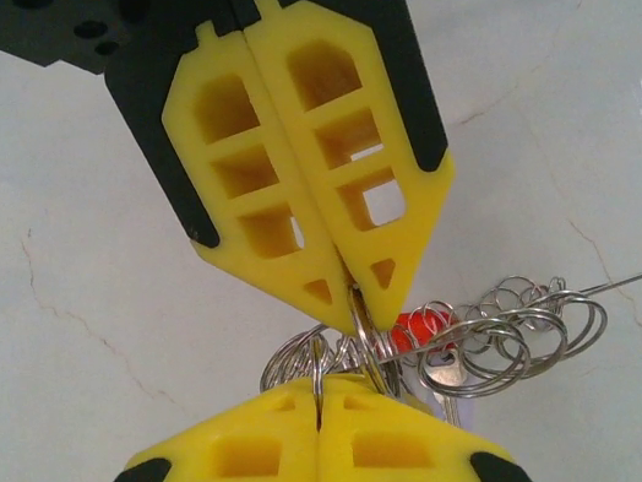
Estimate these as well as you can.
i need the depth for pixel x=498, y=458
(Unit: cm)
6.4 centimetres.
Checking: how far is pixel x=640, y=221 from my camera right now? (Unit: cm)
23.5 centimetres.
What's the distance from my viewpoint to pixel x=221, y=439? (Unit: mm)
70 millimetres.
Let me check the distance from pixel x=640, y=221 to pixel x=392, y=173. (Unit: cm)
20.7 centimetres.
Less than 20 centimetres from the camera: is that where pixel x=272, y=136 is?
Yep.
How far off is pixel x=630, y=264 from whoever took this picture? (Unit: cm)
23.3 centimetres.
